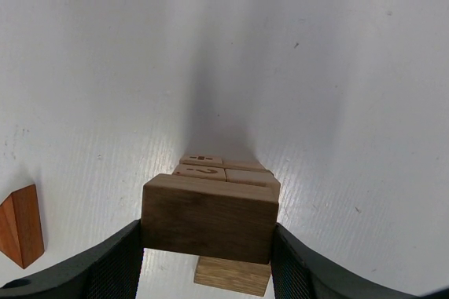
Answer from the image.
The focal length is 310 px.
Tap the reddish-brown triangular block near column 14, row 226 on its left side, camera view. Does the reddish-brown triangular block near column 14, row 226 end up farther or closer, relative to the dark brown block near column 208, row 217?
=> closer
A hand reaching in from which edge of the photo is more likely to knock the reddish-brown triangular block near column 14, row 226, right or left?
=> left
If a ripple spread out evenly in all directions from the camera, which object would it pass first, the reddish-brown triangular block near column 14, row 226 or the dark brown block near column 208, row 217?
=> the dark brown block
